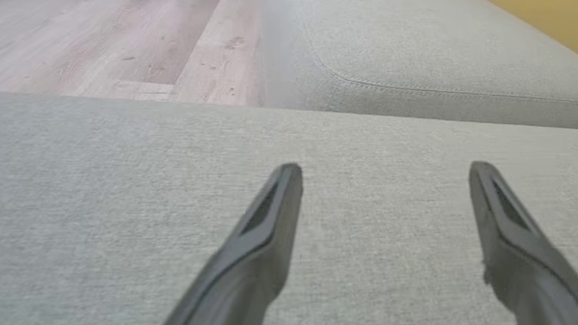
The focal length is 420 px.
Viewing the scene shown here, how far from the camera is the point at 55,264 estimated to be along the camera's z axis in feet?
0.603

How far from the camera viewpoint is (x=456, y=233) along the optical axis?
0.204 metres

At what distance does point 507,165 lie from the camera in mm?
270

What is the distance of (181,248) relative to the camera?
7.56 inches

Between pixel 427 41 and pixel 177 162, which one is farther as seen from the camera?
pixel 427 41

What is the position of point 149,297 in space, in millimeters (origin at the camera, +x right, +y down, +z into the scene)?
(-50, 50, 171)

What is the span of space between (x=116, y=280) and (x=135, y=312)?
1.8 centimetres

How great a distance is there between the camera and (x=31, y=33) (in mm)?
1344

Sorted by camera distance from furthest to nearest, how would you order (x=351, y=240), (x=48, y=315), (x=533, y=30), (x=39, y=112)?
(x=533, y=30) > (x=39, y=112) > (x=351, y=240) > (x=48, y=315)

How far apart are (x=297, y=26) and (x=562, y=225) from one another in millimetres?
543

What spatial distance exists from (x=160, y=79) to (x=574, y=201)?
1107mm

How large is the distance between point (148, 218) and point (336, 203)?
0.088m

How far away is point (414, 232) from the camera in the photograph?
8.05 inches

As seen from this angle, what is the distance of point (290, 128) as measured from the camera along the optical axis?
0.303 m

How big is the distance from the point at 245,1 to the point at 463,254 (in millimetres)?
1911

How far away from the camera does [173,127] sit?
11.42 inches

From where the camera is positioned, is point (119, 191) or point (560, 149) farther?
point (560, 149)

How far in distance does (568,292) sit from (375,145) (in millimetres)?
227

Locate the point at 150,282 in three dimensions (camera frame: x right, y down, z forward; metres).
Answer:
(-0.052, 0.046, 0.177)

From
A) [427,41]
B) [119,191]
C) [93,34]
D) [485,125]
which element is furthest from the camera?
[93,34]

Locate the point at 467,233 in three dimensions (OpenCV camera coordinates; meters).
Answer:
(0.091, 0.037, 0.205)

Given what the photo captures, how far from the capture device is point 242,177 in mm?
238
